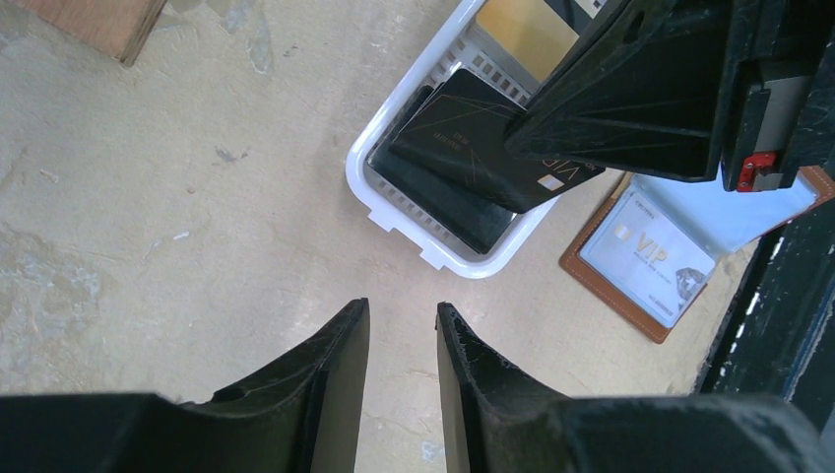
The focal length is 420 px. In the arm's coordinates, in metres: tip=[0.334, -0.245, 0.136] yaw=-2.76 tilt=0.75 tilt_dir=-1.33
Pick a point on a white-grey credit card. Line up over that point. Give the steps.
White-grey credit card: at (642, 253)
Where the gripper would land: (384, 260)
Error right in the image ≈ 0.178 m
Error up in the image ≈ 0.002 m
Image right, in the arm's axes = (cos(yaw), sin(yaw)) = (cos(-2.76), sin(-2.76)) = (-0.928, -0.372)
Image up, in the arm's axes = (-sin(yaw), cos(yaw)) = (0.372, -0.928)
Move = error right * image right + error up * image up = 0.178 * (-0.928, -0.372) + 0.002 * (0.372, -0.928) = (-0.164, -0.068) m
Goal = tip + move = (0.334, -0.245) + (-0.164, -0.068) = (0.170, -0.313) m
Distance to move = sqrt((-0.164)^2 + (-0.068)^2) = 0.178 m
Already lined up (within 0.02 m)? 0.178 >= 0.02, so no
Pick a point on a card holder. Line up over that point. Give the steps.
Card holder: at (815, 181)
Where the gripper would land: (384, 260)
Error right in the image ≈ 0.269 m
Error up in the image ≈ 0.051 m
Image right, in the arm's axes = (cos(yaw), sin(yaw)) = (cos(-2.76), sin(-2.76)) = (-0.928, -0.372)
Image up, in the arm's axes = (-sin(yaw), cos(yaw)) = (0.372, -0.928)
Move = error right * image right + error up * image up = 0.269 * (-0.928, -0.372) + 0.051 * (0.372, -0.928) = (-0.231, -0.147) m
Goal = tip + move = (0.334, -0.245) + (-0.231, -0.147) = (0.103, -0.392) m
Distance to move = sqrt((-0.231)^2 + (-0.147)^2) = 0.274 m
Already lined up (within 0.02 m)? 0.274 >= 0.02, so no
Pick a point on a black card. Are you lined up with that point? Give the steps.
Black card: at (450, 140)
Where the gripper would land: (384, 260)
Error right in the image ≈ 0.029 m
Error up in the image ≈ 0.066 m
Image right, in the arm's axes = (cos(yaw), sin(yaw)) = (cos(-2.76), sin(-2.76)) = (-0.928, -0.372)
Image up, in the arm's axes = (-sin(yaw), cos(yaw)) = (0.372, -0.928)
Move = error right * image right + error up * image up = 0.029 * (-0.928, -0.372) + 0.066 * (0.372, -0.928) = (-0.002, -0.072) m
Goal = tip + move = (0.334, -0.245) + (-0.002, -0.072) = (0.332, -0.317) m
Distance to move = sqrt((-0.002)^2 + (-0.072)^2) = 0.072 m
Lined up (within 0.02 m)? 0.072 >= 0.02, so no
